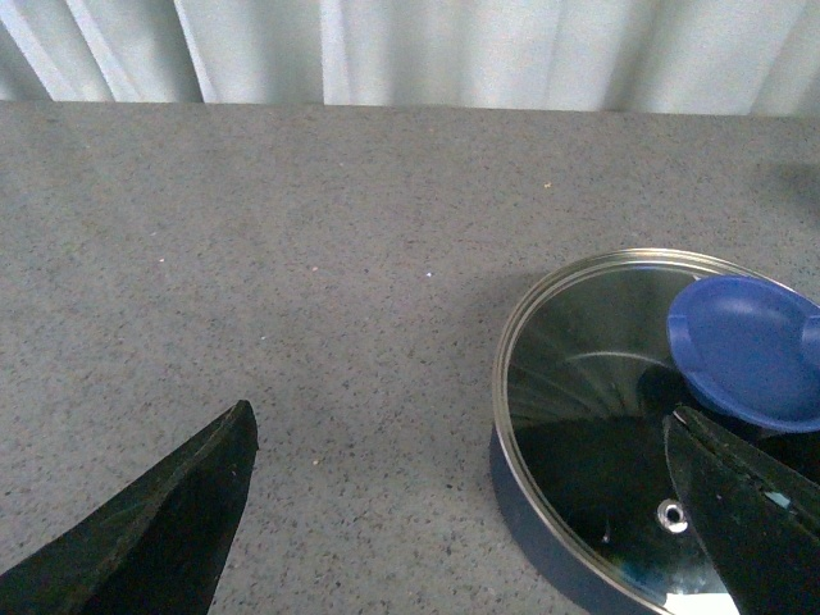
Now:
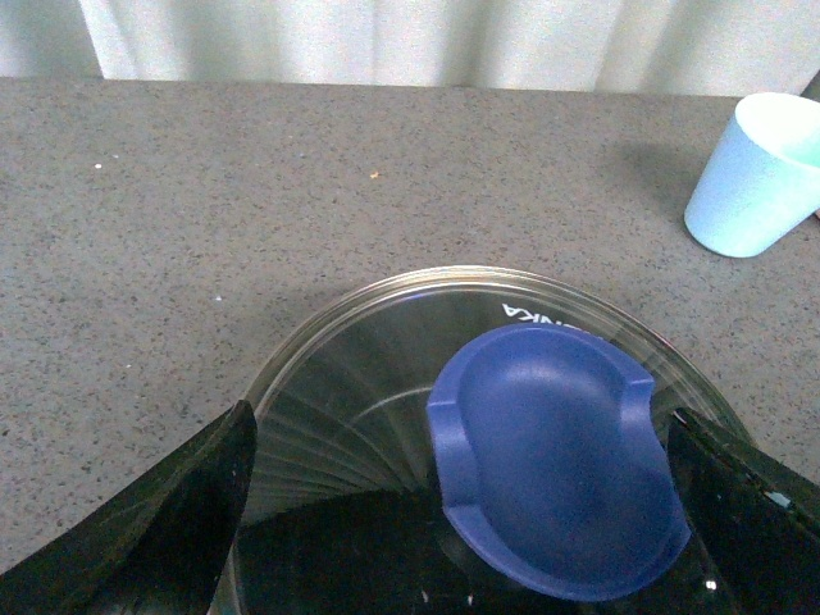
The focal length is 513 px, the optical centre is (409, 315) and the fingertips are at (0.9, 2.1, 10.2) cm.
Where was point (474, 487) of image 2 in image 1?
[701, 364]
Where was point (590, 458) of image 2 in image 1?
[777, 358]
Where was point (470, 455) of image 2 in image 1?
[696, 348]
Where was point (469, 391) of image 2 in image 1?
[692, 314]
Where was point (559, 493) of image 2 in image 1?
[757, 375]
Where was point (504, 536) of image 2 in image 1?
[722, 391]
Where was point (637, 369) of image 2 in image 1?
[815, 309]
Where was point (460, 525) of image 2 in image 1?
[696, 380]
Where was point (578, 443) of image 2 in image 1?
[768, 350]
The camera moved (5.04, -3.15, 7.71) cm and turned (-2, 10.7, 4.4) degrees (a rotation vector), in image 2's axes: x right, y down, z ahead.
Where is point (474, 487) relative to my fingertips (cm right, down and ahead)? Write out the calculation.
Match in image 1: (701, 364)
Lens distortion: small
With the camera's turn undone = (701, 364) rotated by (2, -10.7, -4.4) degrees = (587, 326)
Parallax in y = 326 - 487 = -161 px
Pixels from centre = 326 - 315 = 11 px
Depth = (focal length * move down - pixels from centre * move ahead) / parallax = (513 * (-3.15) - 11 * 7.71) / (-161) = (-1615.95 - 84.81) / (-161) = -1700.76 / (-161) = 10.6 cm
Right of the camera = (x - centre x) * depth / focal length = (474 - 409) * 10.6 / 513 = 1.3 cm
Down from the camera = (y - centre y) * depth / focal length = (487 - 315) * 10.6 / 513 = 3.6 cm
From the fingertips = (right, down, depth) - fingertips = (1.3, 3.6, 10.6) - (0.9, 2.1, 10.2) = (0.4, 1.5, 0.4) cm
Is that point where the fingertips would close? maybe
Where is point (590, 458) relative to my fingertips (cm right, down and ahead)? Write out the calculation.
Match in image 1: (777, 358)
Lens distortion: small
With the camera's turn undone = (777, 358) rotated by (2, -10.7, -4.4) degrees = (649, 315)
Parallax in y = 315 - 458 = -143 px
Pixels from centre = 315 - 315 = 0 px
Depth = (focal length * move down - pixels from centre * move ahead) / parallax = (513 * (-3.15) - 0 * 7.71) / (-143) = (-1615.95 - 0) / (-143) = -1615.95 / (-143) = 11.3 cm
Right of the camera = (x - centre x) * depth / focal length = (590 - 409) * 11.3 / 513 = 4.0 cm
Down from the camera = (y - centre y) * depth / focal length = (458 - 315) * 11.3 / 513 = 3.1 cm
From the fingertips = (right, down, depth) - fingertips = (4.0, 3.1, 11.3) - (0.9, 2.1, 10.2) = (3.1, 1.0, 1.1) cm
Is that point where the fingertips would close? maybe
